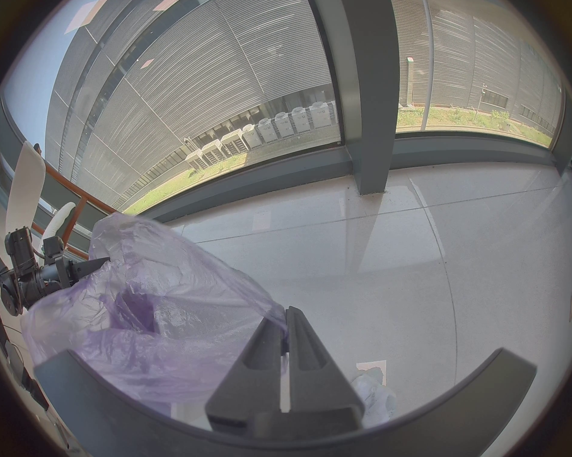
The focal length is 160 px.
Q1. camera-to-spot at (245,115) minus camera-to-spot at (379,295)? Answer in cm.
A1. around 9.7 centimetres

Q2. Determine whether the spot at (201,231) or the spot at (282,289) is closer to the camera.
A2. the spot at (282,289)

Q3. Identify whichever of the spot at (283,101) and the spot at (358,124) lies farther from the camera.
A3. the spot at (283,101)

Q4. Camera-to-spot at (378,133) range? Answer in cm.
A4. around 22.0 centimetres

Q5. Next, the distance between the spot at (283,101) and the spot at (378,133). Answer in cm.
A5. around 24.6 centimetres

